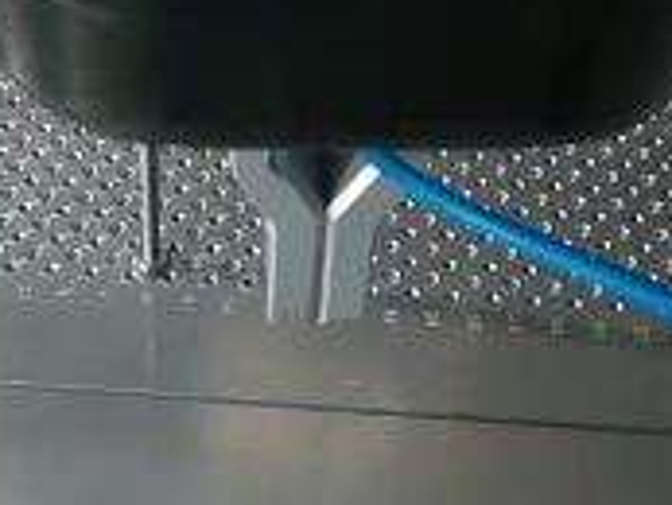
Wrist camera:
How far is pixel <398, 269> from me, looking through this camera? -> Pixel <398, 269> sits 23.7 in from the camera.
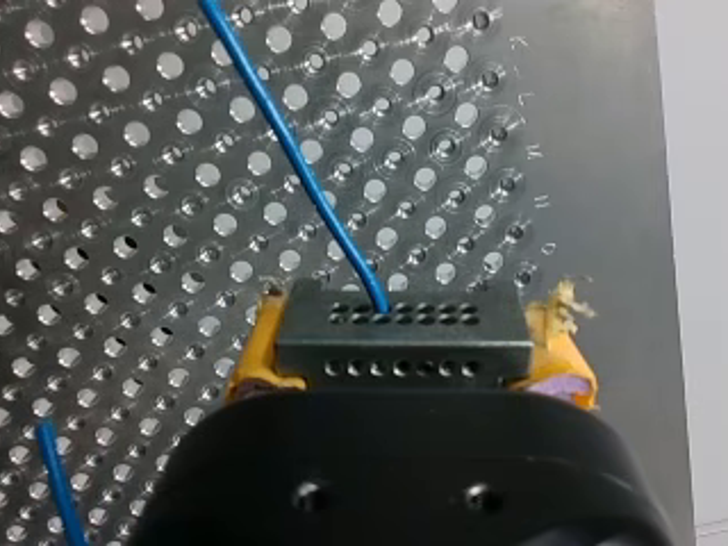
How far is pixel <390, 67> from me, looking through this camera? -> Pixel <390, 67> sits 9.8 in from the camera.
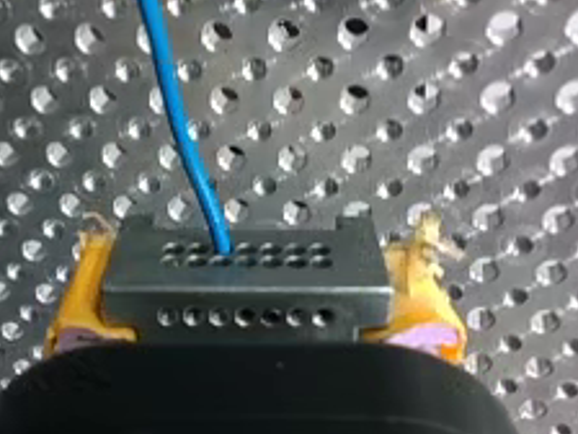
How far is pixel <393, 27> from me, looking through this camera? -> Pixel <393, 27> sits 8.6 in from the camera.
